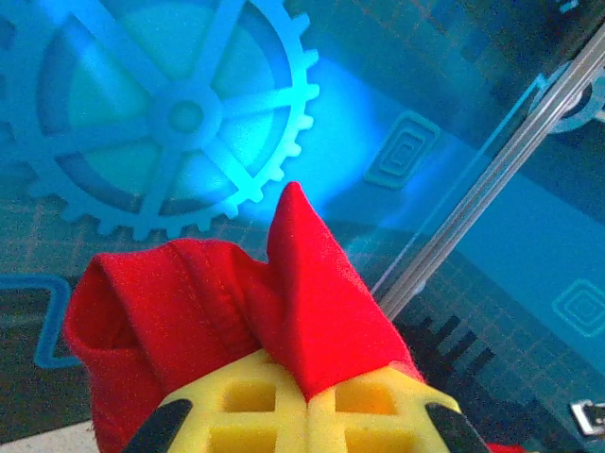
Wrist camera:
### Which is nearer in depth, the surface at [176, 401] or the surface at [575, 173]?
Of the surface at [575, 173] and the surface at [176, 401], the one nearer the lens is the surface at [176, 401].

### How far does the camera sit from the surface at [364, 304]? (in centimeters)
The distance between the lens and the surface at [364, 304] is 8.4 centimeters.

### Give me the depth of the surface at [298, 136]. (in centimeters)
The surface at [298, 136] is at a depth of 42.2 centimeters.

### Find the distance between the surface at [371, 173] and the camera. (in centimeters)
From the lens, the surface at [371, 173] is about 53.6 centimeters away.

